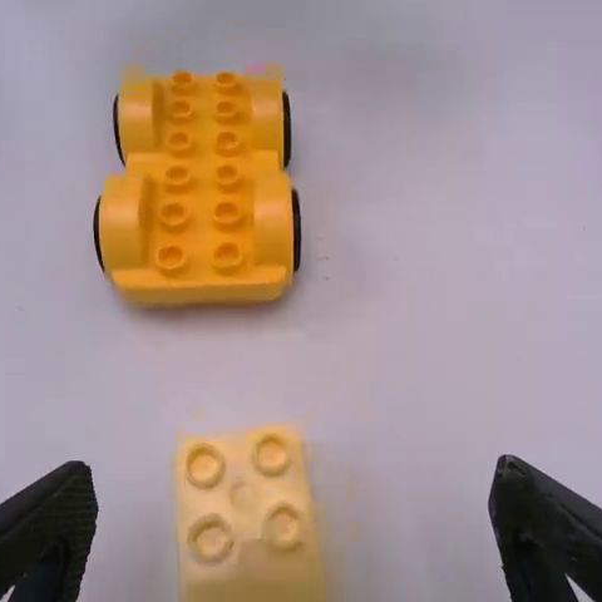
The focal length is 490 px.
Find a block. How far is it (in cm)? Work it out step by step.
Pixel: (247, 521)
Edge pixels: (178, 517), (314, 513)
Apparent size = √((314 − 178)² + (517 − 513)²) = 136 px
Physical size ≈ 3.1 cm
Distance from the camera = focal length × physical size / apparent size = 490 × 3.1 / 136 = 11.2 cm
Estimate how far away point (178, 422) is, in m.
0.14
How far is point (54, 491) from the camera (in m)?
0.08
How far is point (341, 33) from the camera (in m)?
0.24
